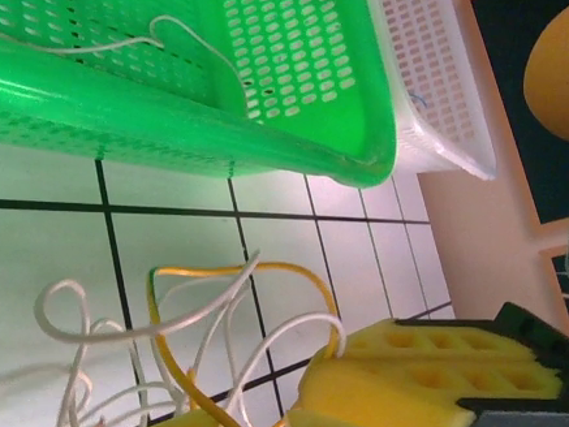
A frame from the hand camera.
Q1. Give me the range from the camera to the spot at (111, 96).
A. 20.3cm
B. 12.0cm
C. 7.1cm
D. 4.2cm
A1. B. 12.0cm

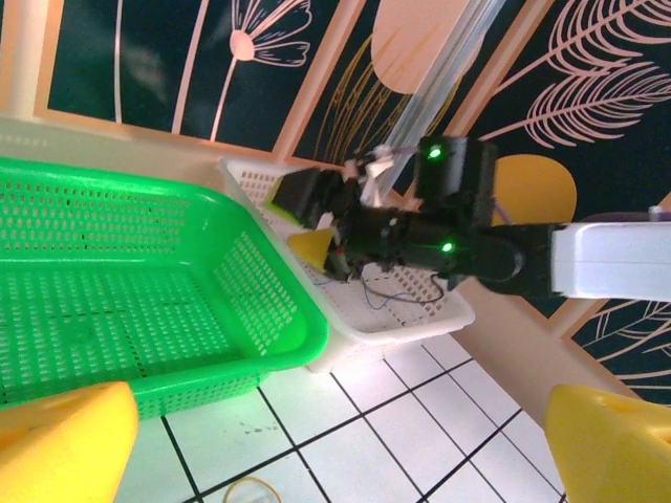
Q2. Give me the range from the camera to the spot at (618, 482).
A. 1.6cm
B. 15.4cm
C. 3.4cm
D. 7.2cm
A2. D. 7.2cm

